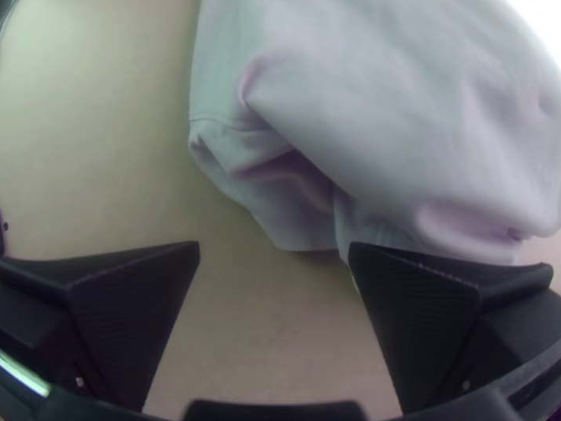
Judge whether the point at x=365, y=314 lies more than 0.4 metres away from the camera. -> no
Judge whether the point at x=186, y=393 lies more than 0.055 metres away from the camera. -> yes
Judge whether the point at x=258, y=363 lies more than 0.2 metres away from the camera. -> no
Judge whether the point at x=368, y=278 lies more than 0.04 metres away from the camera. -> yes
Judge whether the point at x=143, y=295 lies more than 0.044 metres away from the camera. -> yes
